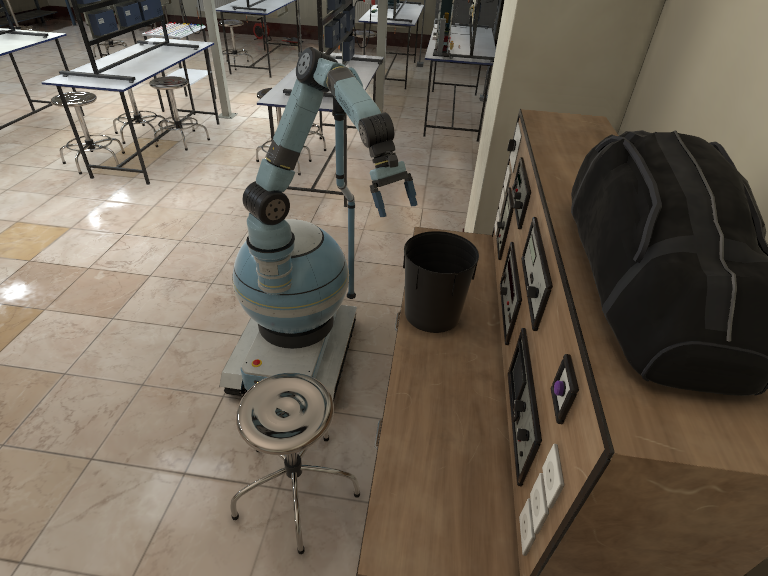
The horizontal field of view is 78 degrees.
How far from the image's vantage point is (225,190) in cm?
391.5

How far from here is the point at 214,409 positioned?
2.237 meters

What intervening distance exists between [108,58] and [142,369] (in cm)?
305.5

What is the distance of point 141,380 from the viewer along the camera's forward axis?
7.713 feet

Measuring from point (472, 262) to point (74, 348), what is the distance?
2.171 meters

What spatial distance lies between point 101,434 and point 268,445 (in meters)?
1.080

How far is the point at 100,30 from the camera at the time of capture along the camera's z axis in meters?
3.463

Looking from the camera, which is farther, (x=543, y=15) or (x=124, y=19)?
(x=124, y=19)

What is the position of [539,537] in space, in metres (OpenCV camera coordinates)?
(0.304, 0.488, 0.928)

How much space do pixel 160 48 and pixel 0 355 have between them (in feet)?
10.431

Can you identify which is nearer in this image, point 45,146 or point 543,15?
point 543,15

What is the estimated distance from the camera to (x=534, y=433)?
3.296 feet

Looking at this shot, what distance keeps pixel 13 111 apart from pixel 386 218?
443.6cm

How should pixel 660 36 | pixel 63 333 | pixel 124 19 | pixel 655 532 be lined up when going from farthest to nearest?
pixel 124 19
pixel 63 333
pixel 660 36
pixel 655 532

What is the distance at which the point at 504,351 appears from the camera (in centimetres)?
151.8

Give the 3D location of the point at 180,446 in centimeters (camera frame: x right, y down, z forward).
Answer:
(-89.2, 69.4, 207.9)

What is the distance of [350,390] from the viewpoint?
92.89 inches

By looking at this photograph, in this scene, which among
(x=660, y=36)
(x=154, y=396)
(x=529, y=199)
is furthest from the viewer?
(x=154, y=396)

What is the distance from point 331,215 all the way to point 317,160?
1024 mm

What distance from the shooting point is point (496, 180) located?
233.2 cm

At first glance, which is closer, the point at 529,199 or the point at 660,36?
the point at 529,199

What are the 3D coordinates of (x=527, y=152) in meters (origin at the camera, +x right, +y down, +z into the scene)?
(0.464, -0.438, 1.534)

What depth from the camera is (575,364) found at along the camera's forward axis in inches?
33.12
